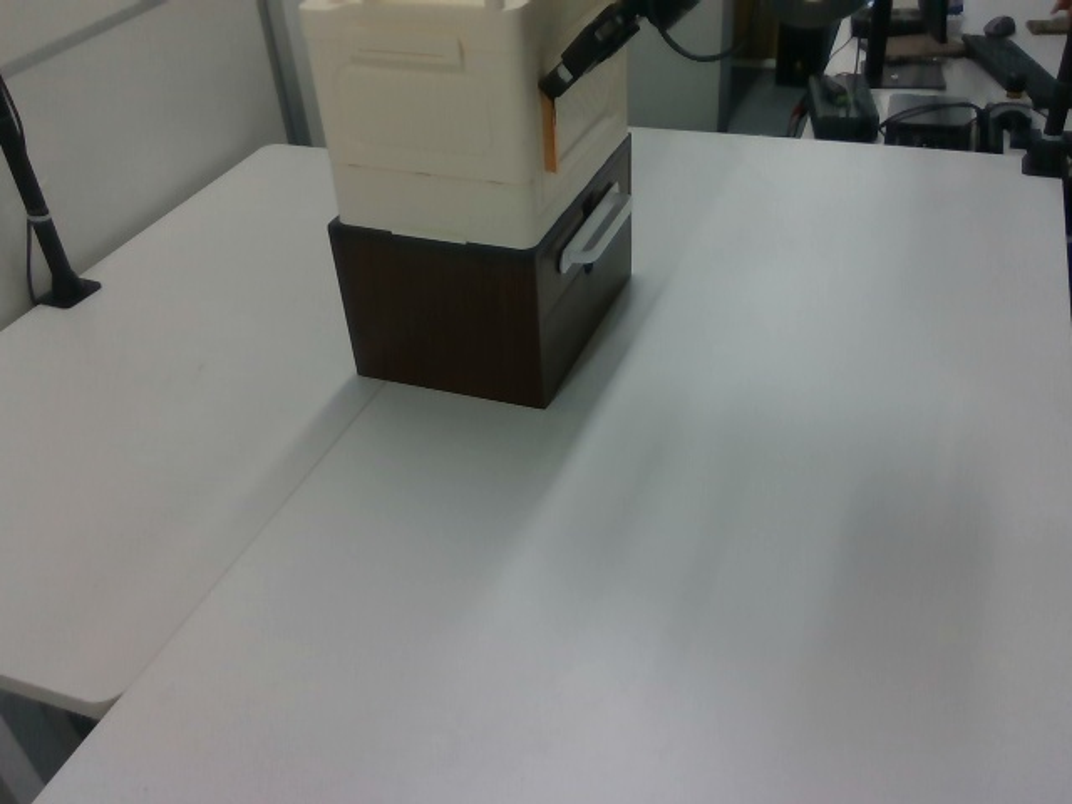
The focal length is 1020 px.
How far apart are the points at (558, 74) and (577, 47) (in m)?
0.051
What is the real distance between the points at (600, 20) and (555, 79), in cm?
7.6
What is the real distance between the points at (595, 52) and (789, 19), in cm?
19.3
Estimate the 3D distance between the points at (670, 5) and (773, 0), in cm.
13.6
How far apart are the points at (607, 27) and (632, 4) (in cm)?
3.1
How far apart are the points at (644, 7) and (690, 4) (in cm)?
4.5
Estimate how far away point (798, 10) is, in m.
0.820
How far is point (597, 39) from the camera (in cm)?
94.2
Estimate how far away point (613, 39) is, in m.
0.970
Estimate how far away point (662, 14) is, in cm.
94.7
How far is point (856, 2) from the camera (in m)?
0.807
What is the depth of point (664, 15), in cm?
94.8
